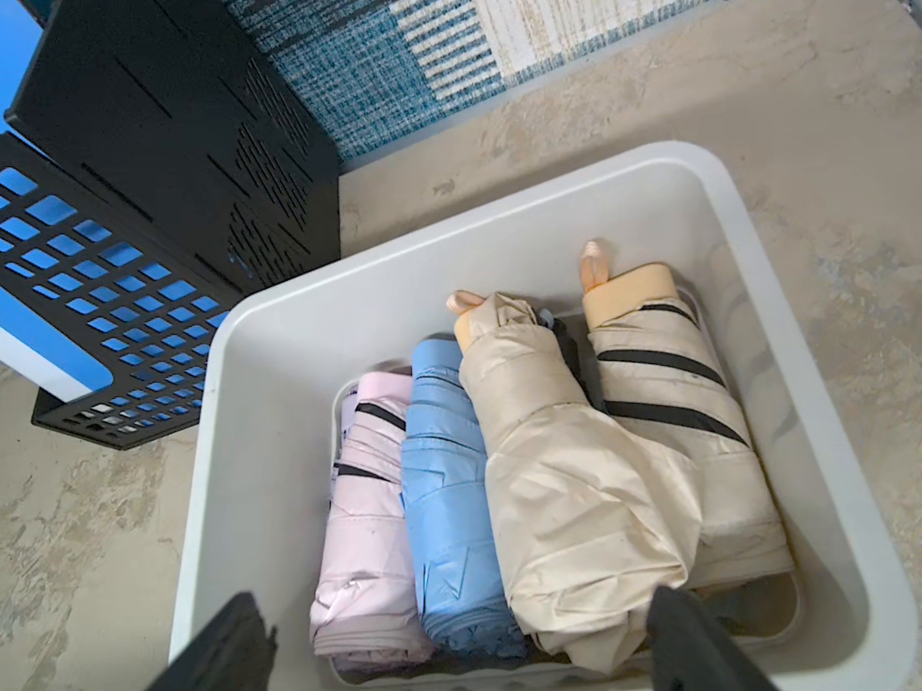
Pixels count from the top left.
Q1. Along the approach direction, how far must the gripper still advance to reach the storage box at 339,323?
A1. 243 millimetres.

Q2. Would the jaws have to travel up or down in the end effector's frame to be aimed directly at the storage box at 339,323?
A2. Down.

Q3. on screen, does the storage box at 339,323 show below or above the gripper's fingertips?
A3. Above.

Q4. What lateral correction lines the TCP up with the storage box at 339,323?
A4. Left by 77 millimetres.

